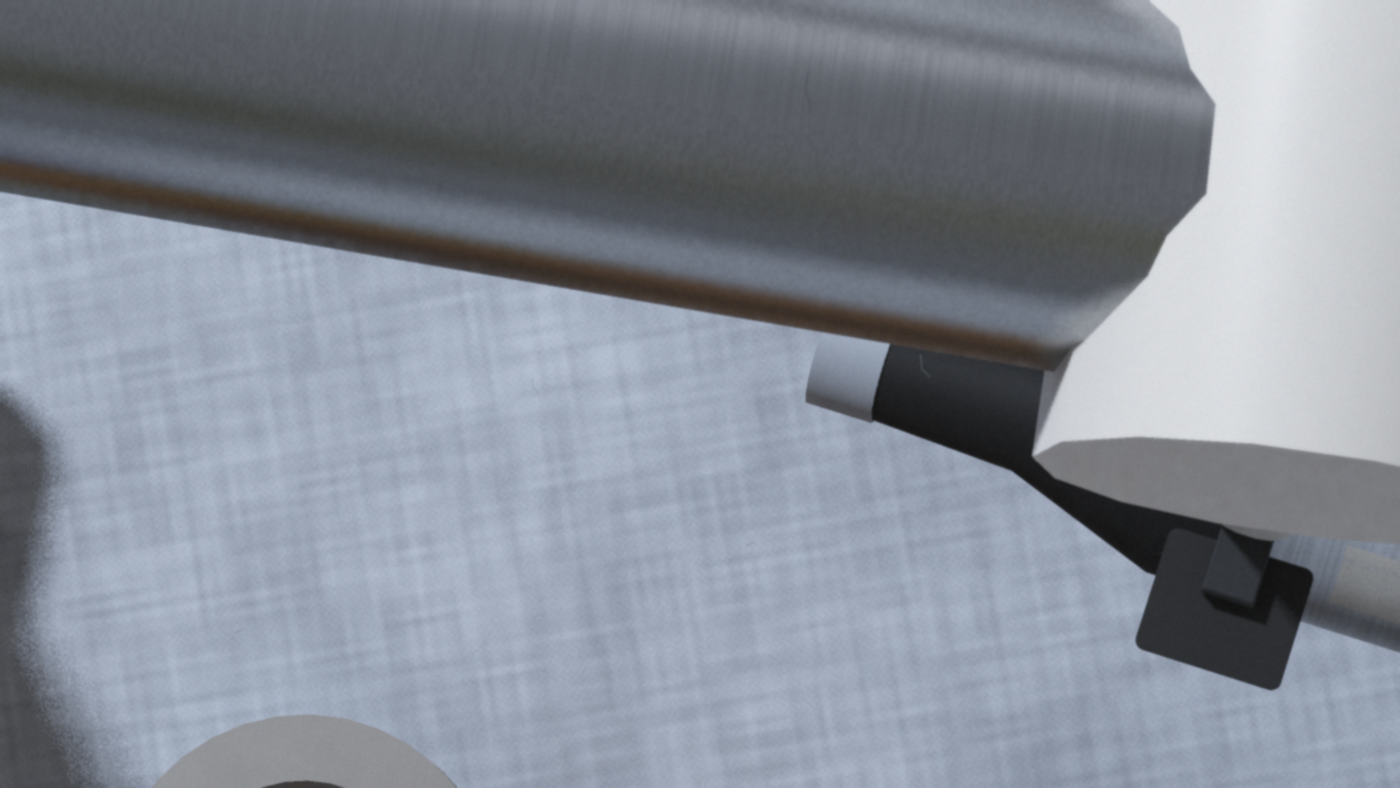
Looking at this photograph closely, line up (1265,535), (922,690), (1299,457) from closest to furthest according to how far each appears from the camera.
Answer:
(1299,457) < (1265,535) < (922,690)

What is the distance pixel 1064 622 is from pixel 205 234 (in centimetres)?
28.5

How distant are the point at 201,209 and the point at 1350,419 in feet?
0.66

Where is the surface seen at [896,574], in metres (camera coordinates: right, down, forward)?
(0.058, 0.054, 1.279)

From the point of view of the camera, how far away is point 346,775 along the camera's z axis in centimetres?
125.2

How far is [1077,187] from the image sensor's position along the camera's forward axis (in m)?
0.73

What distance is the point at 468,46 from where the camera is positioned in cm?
72.7

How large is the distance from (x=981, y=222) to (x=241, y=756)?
0.57 metres

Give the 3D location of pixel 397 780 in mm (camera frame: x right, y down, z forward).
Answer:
(-88, 112, 1251)

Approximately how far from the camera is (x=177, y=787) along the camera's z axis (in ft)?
4.11

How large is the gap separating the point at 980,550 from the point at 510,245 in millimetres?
553

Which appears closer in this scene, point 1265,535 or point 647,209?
point 647,209

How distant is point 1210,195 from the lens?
28.95 inches

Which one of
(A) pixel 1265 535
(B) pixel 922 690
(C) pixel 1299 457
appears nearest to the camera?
(C) pixel 1299 457

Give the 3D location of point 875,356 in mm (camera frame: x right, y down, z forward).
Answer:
(43, -9, 1057)

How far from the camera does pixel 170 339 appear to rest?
130.2 cm

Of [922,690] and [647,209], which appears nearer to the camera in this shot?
[647,209]

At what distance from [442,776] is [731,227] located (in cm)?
53.8

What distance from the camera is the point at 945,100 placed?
2.408 ft

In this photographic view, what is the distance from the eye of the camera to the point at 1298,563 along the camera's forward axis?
1031mm

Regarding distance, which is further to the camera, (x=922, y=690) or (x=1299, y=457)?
(x=922, y=690)

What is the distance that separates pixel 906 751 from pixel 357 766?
6.36 inches

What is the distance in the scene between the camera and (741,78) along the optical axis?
73.1cm
